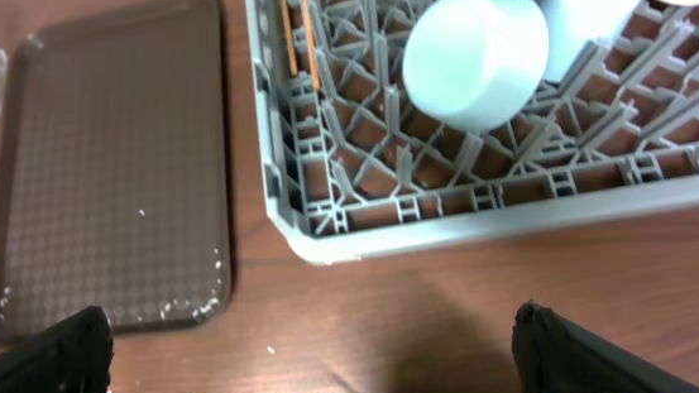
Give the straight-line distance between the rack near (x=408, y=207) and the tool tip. Approximately 12.0 in
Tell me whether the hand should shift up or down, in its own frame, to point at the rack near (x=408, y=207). Down
